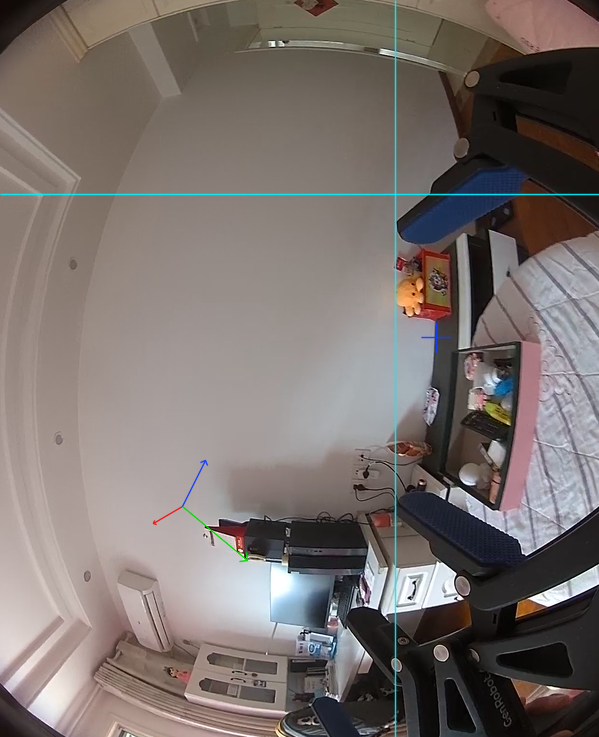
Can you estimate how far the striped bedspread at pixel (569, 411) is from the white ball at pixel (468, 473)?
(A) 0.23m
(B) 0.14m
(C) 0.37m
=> A
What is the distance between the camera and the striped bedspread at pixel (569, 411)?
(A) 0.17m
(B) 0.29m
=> B
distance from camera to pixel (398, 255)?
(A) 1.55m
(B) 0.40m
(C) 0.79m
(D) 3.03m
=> A
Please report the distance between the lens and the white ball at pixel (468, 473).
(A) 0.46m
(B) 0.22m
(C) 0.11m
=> A
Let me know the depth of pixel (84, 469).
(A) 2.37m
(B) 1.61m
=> B
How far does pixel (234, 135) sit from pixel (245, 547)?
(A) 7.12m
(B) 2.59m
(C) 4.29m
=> B
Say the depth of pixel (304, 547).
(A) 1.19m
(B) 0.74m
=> A
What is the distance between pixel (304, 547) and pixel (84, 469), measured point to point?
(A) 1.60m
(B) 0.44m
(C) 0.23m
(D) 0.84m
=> A
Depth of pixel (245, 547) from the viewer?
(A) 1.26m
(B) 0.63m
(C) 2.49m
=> A
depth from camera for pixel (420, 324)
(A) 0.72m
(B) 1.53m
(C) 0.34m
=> B
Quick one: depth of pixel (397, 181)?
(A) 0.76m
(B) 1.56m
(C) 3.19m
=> B
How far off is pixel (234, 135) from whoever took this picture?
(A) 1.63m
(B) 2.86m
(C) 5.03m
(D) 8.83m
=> A
